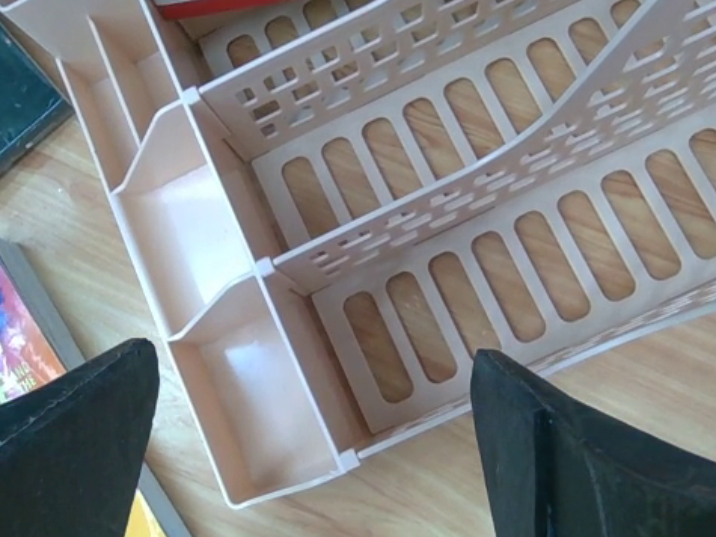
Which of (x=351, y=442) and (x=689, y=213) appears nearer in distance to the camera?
(x=351, y=442)

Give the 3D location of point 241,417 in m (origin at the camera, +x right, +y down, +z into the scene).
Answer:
(-0.058, 0.075, 0.322)

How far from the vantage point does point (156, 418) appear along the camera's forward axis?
33.7 centimetres

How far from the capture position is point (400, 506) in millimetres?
316

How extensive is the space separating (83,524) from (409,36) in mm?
256

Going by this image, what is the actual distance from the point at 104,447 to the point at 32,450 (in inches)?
1.06

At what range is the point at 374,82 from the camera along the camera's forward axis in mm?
331

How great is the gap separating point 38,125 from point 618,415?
34.2cm

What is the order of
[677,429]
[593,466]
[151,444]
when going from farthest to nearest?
1. [151,444]
2. [677,429]
3. [593,466]

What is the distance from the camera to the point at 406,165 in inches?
13.47

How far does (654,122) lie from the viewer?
309 millimetres

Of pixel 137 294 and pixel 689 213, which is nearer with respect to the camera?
pixel 689 213

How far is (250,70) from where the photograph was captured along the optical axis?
0.269 m

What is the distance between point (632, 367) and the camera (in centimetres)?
31.5

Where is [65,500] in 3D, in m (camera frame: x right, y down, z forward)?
(-0.046, 0.037, 0.100)

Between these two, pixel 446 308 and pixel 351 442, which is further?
pixel 446 308

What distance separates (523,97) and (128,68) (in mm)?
208

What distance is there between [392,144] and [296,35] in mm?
85

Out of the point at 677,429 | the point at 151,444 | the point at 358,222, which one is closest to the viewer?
the point at 358,222

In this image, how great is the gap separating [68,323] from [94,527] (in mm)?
267

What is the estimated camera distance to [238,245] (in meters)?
0.321

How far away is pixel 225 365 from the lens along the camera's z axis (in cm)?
32.2

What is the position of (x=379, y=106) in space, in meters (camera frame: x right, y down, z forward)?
(0.011, -0.086, 0.346)
